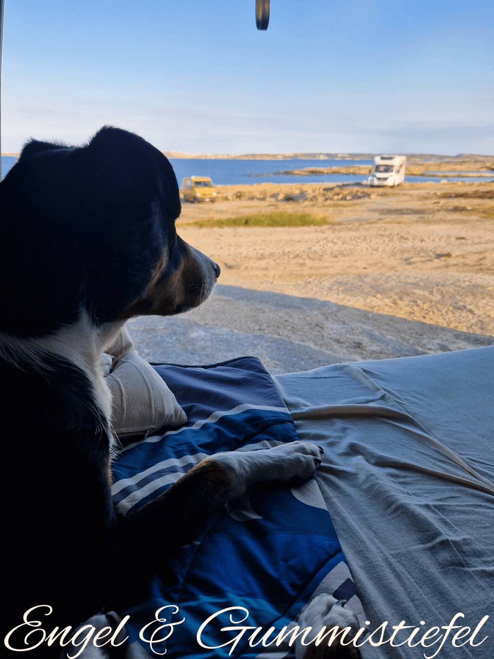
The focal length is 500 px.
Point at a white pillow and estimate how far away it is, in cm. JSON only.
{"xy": [139, 393], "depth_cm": 101.0}
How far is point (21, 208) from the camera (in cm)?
63.6
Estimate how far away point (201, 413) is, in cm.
108.3
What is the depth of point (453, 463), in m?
0.966
